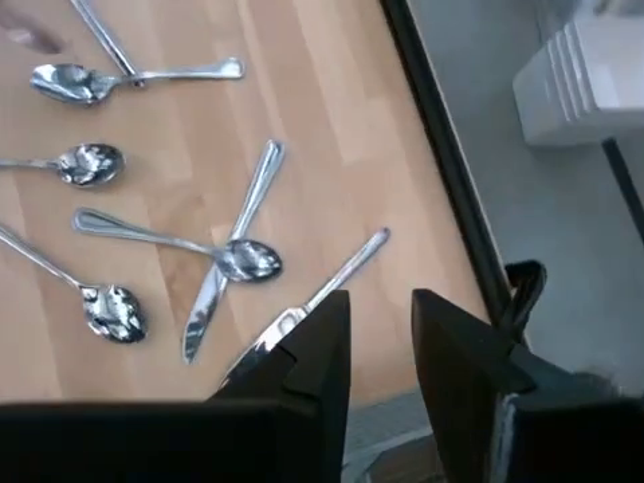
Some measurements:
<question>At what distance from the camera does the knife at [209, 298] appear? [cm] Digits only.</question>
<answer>38.4</answer>
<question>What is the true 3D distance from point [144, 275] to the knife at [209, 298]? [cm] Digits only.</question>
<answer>5.8</answer>
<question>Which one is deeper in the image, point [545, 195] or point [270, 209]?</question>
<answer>point [545, 195]</answer>
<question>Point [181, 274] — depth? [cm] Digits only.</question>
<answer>38.5</answer>
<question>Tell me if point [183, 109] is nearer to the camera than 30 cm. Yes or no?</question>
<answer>No.</answer>
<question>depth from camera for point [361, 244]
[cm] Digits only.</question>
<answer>42.6</answer>
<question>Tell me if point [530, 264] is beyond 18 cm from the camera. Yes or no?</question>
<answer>Yes.</answer>
